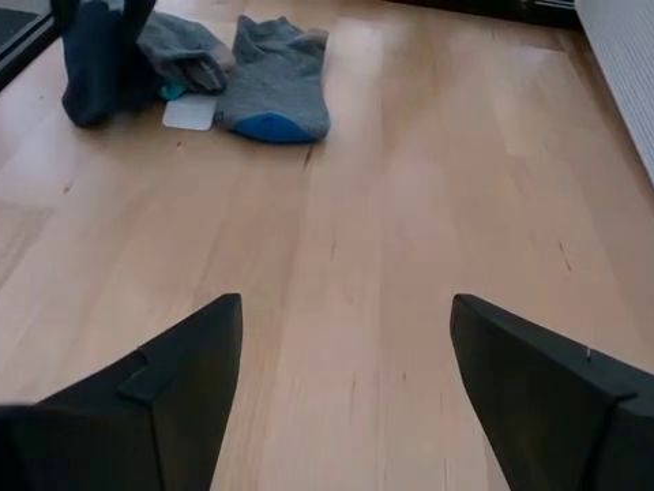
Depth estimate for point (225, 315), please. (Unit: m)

0.090 m

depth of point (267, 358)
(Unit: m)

0.209 m

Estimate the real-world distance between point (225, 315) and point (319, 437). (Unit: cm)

12.1 cm

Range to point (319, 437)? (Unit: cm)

18.9 cm

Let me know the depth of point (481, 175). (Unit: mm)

318 mm

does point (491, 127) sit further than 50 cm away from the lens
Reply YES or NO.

NO

